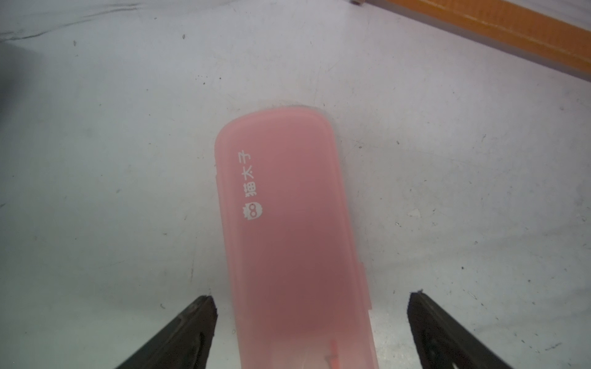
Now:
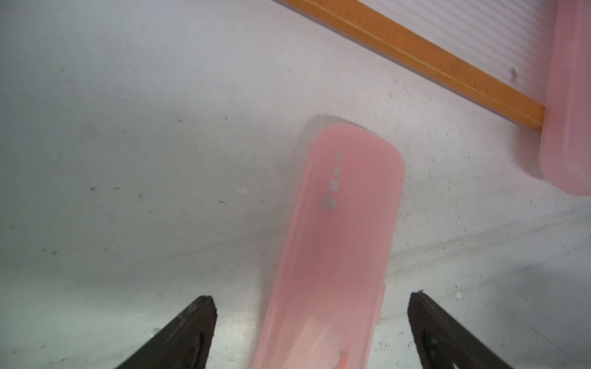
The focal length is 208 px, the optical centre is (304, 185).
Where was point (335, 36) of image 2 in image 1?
[503, 54]
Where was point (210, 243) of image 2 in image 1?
[392, 266]
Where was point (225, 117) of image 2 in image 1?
[402, 143]
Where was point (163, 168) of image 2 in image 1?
[352, 192]
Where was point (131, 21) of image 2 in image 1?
[323, 64]
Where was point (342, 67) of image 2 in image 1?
[512, 86]
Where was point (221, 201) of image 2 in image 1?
[401, 225]
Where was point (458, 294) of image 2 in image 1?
out of view
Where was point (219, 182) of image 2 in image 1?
[399, 206]
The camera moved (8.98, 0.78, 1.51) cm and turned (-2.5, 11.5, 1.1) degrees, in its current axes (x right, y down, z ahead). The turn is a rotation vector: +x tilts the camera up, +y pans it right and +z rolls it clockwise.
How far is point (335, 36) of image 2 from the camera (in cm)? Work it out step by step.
Match in image 1: (503, 54)
Lens distortion: small, but non-square pixels can throw off triangulation
Depth ≈ 16.2 cm
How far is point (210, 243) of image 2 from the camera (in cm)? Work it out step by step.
Match in image 1: (392, 266)
Lens distortion: small
Corrected for the turn = (392, 266) rotated by (2.5, -11.5, -1.1) degrees = (346, 250)
Shift in x = 346 − 210 = 136 px
Pixels from centre = 346 − 304 = 42 px
Depth = (focal length × move right − pixels from centre × move ahead) / shift = (208 × 8.98 − 42 × 1.51) / 136 = (1867.84 − 63.42) / 136 = 1804.42 / 136 = 13.3 cm
